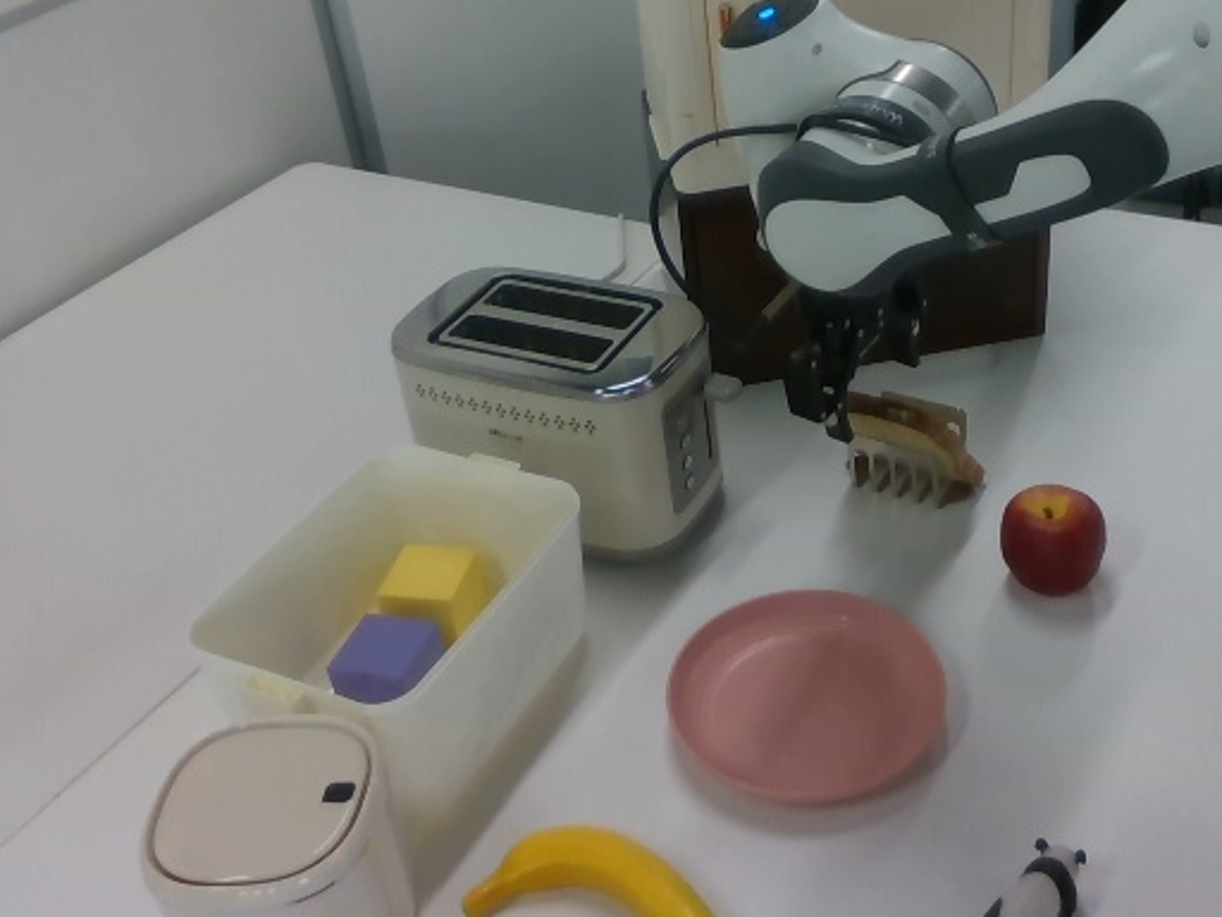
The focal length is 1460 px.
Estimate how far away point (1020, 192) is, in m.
0.761
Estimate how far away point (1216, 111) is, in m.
0.708
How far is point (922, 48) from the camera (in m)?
0.897
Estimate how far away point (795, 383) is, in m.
1.059
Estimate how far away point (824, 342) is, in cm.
105.5
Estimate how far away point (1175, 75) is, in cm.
70.8
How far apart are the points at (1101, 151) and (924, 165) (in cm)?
9.8
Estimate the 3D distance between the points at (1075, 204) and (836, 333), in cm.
32.2
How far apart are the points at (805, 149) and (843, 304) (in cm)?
20.2
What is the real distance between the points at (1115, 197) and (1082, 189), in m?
0.017
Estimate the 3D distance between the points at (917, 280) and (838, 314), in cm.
10.7
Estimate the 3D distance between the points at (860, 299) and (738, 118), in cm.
16.9
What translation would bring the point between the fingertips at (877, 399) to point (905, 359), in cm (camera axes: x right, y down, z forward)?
2.5, -3.2, 1.8
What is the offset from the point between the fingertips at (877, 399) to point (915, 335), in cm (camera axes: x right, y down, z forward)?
2.9, -5.0, -0.5
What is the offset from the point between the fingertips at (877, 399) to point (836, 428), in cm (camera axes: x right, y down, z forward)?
-3.5, 2.0, -4.3
